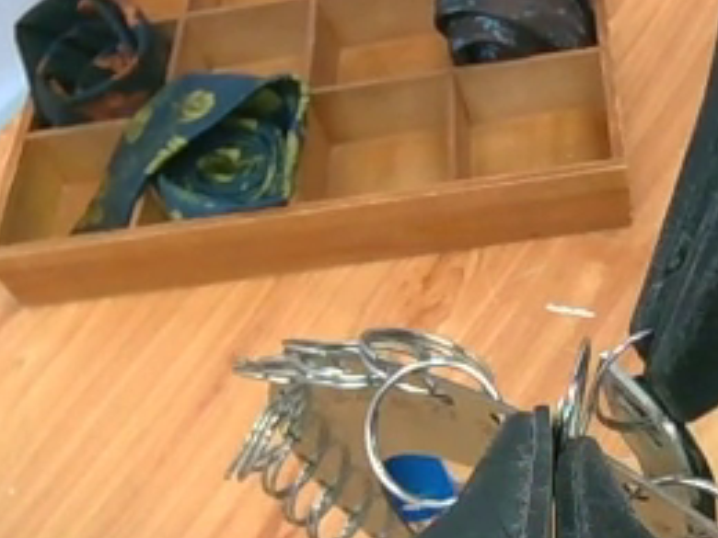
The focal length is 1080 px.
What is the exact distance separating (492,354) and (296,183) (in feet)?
0.46

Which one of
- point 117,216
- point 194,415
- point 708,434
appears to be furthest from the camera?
point 117,216

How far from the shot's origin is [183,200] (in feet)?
1.96

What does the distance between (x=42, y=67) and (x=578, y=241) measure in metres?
0.33

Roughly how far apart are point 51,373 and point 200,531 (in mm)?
141

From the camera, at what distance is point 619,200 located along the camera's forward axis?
1.806 feet

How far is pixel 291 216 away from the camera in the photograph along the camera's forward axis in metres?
0.58

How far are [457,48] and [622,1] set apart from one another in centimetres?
15.2

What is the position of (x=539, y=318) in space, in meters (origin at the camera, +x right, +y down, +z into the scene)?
(0.093, 0.025, 0.550)

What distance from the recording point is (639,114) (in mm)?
612

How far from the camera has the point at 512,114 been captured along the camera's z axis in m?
0.62

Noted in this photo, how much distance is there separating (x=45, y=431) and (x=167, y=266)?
0.11m

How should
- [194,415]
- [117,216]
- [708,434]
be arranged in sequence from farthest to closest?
[117,216]
[194,415]
[708,434]

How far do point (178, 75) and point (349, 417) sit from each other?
0.52m

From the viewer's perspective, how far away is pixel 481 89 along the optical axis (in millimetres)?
612

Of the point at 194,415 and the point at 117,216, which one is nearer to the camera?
the point at 194,415

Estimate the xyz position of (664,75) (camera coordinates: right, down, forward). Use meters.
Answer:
(0.180, -0.115, 0.625)

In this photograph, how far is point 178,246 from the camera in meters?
0.60

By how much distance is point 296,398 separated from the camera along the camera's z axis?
19.4cm

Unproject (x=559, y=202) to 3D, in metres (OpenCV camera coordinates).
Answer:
(0.104, -0.035, 0.556)

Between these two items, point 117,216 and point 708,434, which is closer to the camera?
point 708,434

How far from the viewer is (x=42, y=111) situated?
67.1 cm
